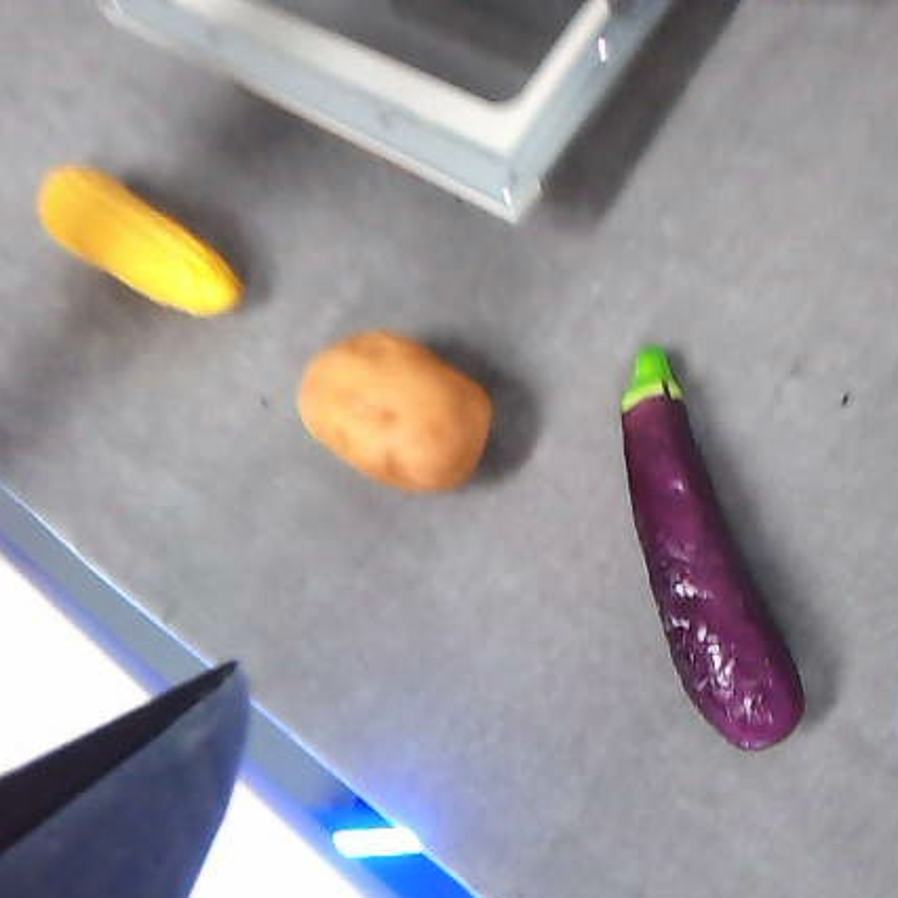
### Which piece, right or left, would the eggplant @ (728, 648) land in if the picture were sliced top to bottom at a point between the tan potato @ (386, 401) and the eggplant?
right

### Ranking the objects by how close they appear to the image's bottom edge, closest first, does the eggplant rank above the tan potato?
yes

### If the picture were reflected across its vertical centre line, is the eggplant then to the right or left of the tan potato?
left

